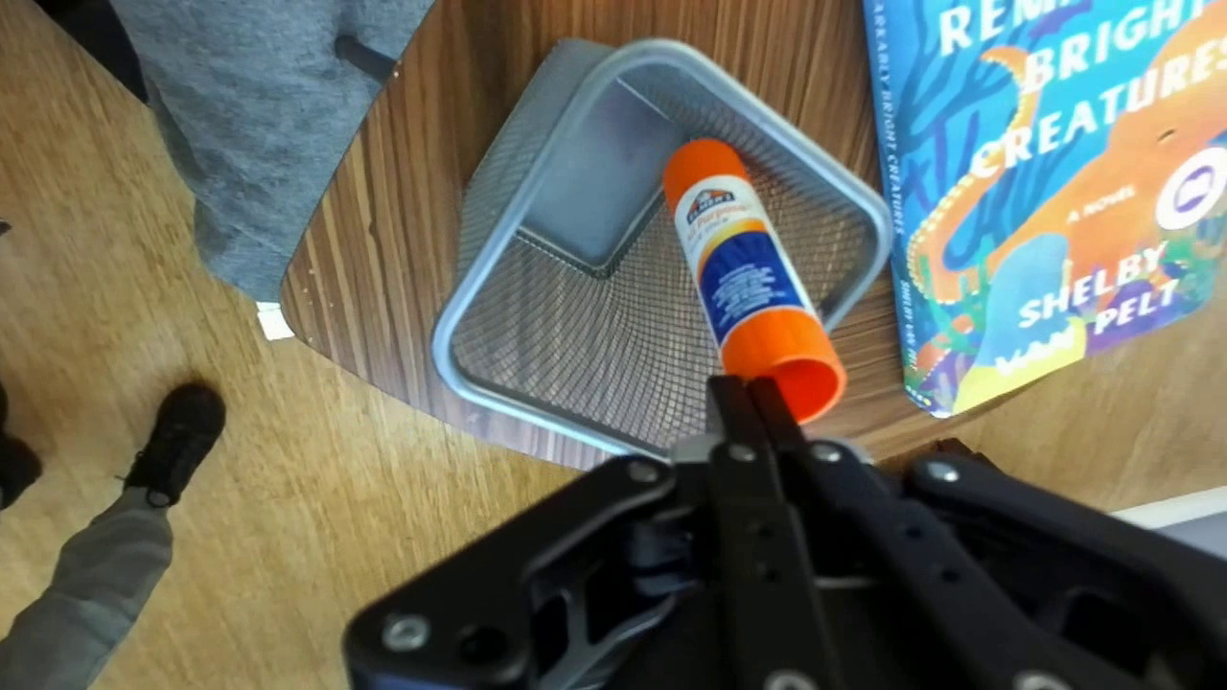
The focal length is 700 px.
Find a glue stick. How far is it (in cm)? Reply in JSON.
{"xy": [769, 333], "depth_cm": 16.8}
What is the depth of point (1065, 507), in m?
0.110
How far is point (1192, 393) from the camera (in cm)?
212.4
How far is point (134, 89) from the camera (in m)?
0.967
